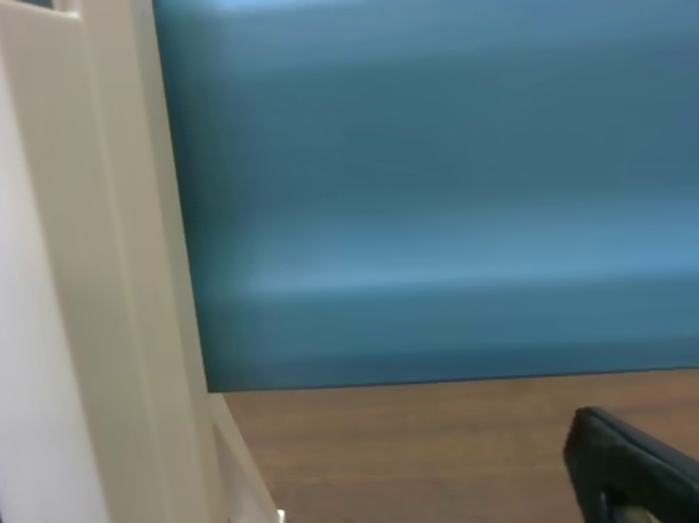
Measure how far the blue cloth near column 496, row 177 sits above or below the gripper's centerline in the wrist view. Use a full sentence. In the gripper frame, the vertical correction needed to align with the blue cloth near column 496, row 177 is 5.0 centimeters up.
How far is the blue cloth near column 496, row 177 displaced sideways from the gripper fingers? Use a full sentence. To be in line with the blue cloth near column 496, row 177, the fingertips should slide 2.4 centimeters right.
